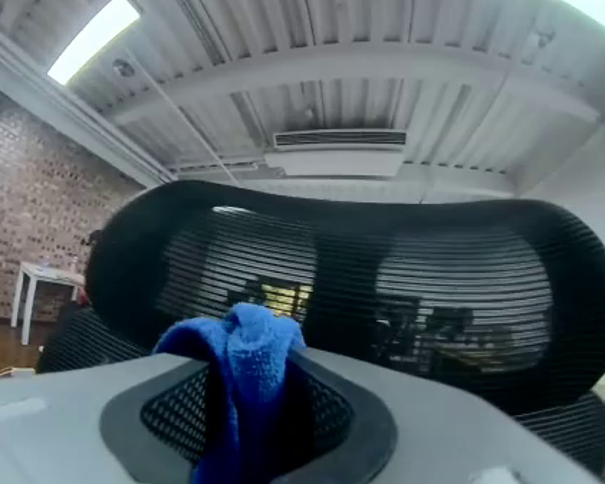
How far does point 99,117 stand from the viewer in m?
1.600

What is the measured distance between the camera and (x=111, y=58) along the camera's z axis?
4.105 ft

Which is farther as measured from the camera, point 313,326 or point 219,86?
point 219,86

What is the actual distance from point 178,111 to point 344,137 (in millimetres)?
1735

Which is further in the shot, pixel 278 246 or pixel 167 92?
pixel 167 92

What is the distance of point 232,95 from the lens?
2.001m

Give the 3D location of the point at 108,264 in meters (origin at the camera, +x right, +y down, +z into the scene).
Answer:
(-0.137, 0.018, 0.117)

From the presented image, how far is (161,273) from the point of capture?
0.463 feet

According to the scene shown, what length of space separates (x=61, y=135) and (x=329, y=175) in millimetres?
3597

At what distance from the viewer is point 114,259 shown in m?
0.120

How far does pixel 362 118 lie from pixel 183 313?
2.673m

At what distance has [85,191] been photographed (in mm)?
1911

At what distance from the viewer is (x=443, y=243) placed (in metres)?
0.154

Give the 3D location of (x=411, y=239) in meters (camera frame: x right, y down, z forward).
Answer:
(0.082, -0.002, 0.162)

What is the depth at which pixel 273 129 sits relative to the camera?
2532 millimetres

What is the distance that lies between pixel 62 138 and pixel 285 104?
2.748 m

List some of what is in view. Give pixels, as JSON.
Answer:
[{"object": "blue cloth", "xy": [239, 408]}]
